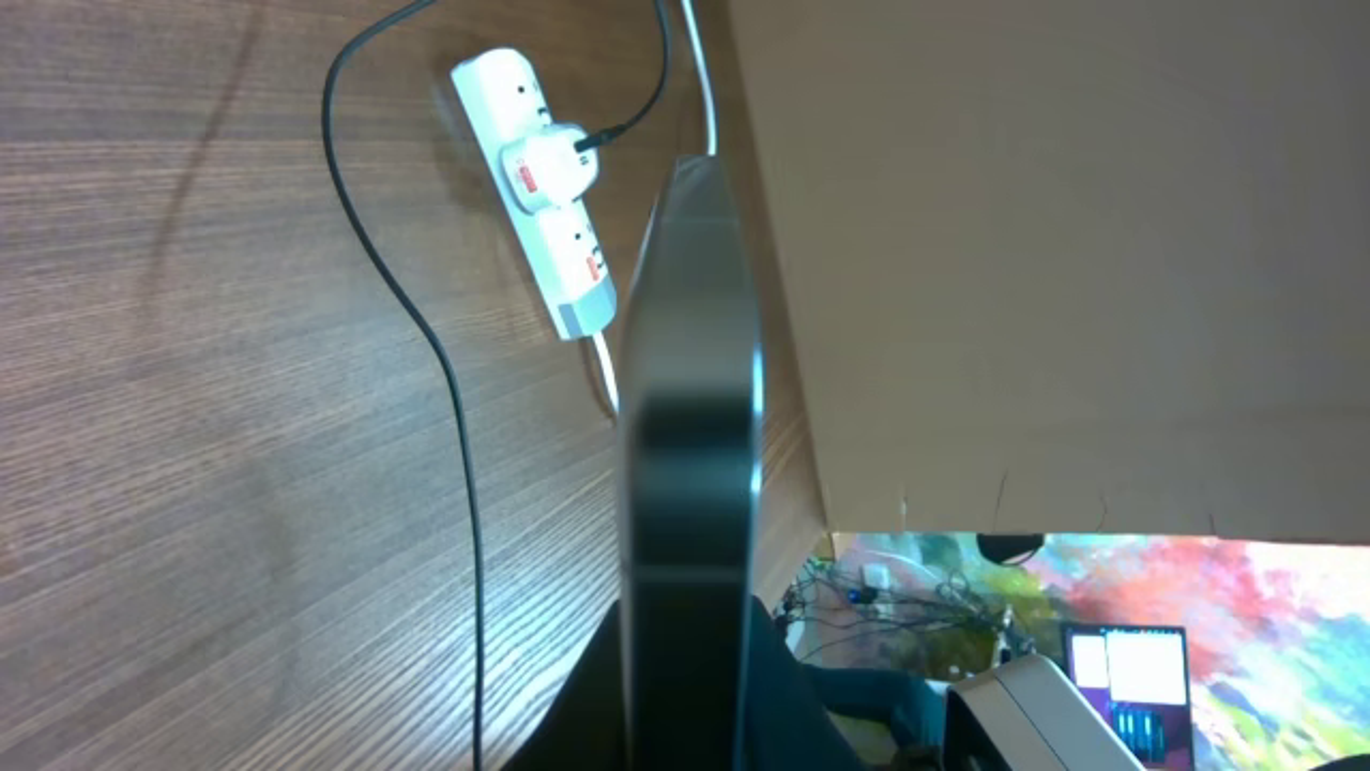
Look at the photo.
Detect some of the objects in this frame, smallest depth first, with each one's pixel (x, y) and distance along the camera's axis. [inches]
- white power strip: [499, 93], 18.1 in
- black cable: [955, 590], 93.7 in
- white power adapter: [876, 577], 99.3 in

